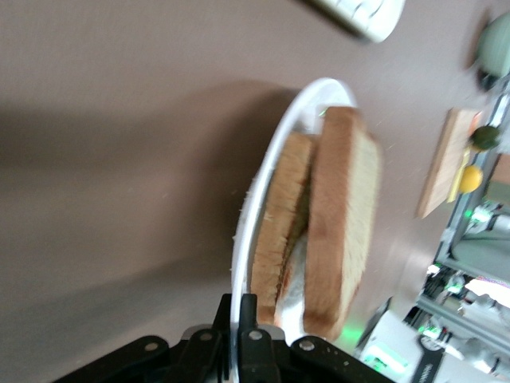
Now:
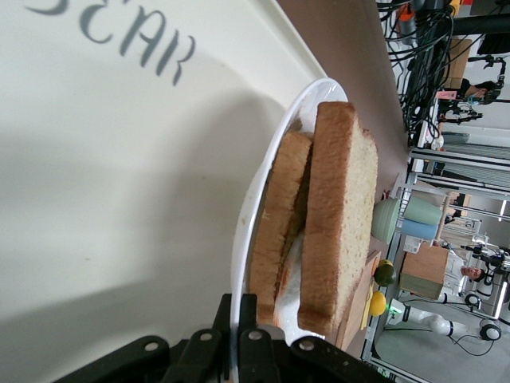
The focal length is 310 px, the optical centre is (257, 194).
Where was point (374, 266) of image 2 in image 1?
[473, 124]
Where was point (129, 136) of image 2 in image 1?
out of view
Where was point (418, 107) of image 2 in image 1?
out of view
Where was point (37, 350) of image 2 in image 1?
out of view
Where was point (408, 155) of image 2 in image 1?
out of view
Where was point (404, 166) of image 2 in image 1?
out of view
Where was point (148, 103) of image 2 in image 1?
out of view
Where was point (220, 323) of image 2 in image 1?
on the gripper
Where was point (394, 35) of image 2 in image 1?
out of view
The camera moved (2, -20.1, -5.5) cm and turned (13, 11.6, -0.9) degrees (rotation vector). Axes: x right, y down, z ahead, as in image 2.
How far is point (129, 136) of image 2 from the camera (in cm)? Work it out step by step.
Same point in image 1: out of view, so can't triangulate
Depth by eye ≈ 15.0 cm
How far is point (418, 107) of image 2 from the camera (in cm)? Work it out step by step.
Same point in image 1: out of view, so can't triangulate
Depth by eye ≈ 104.2 cm
